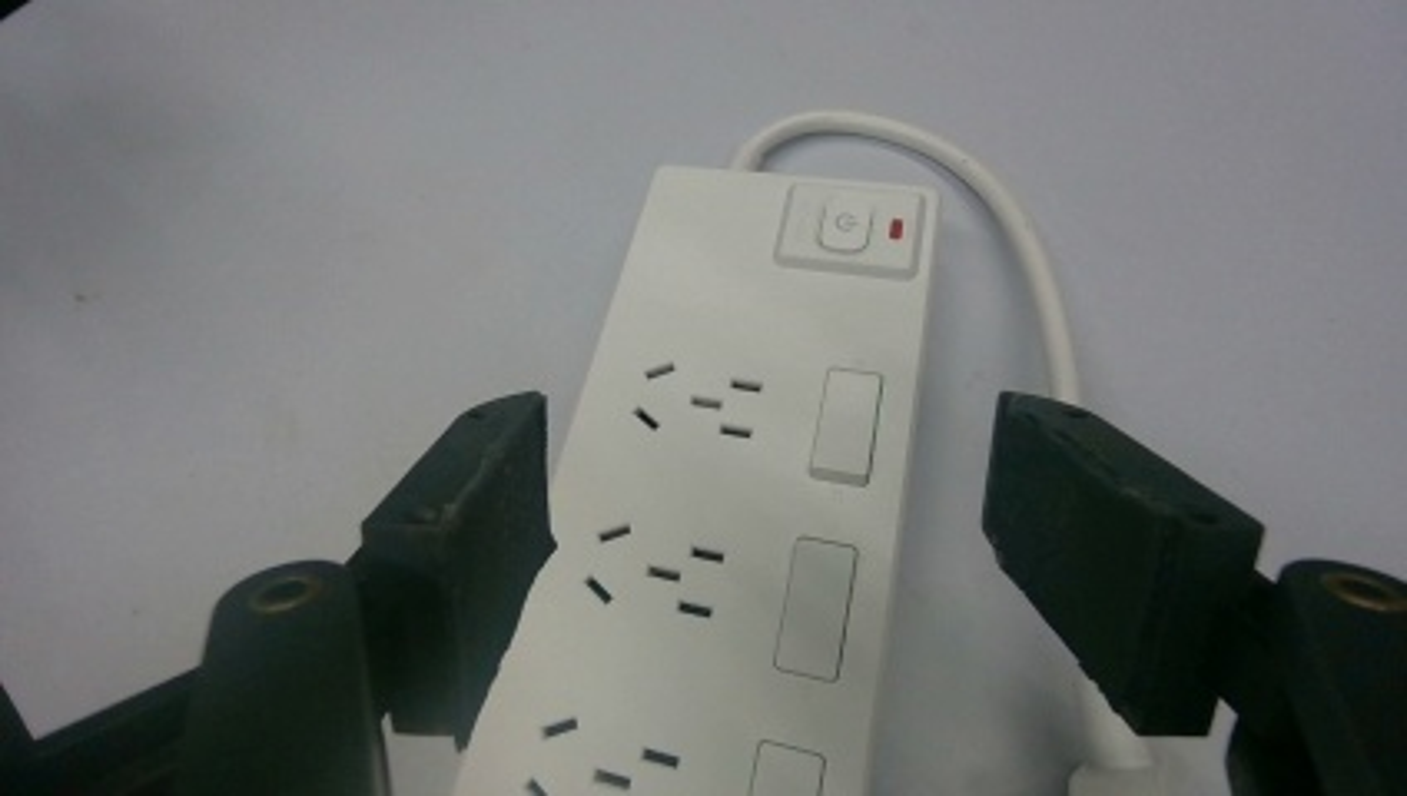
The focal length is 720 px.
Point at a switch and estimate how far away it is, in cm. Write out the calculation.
Location: (841, 452)
Opposite edges: (818, 422), (873, 431)
Size in pixels = sqrt((873 - 818)^2 + (431 - 422)^2) = 56 px
Physical size ≈ 1.3 cm
Distance from the camera = focal length * physical size / size in pixels = 720 * 1.3 / 56 = 16.7 cm
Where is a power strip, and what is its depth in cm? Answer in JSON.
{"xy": [691, 671], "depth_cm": 15.6}
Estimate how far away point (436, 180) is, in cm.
26.5
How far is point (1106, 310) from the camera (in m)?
0.204
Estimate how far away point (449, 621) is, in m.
0.068
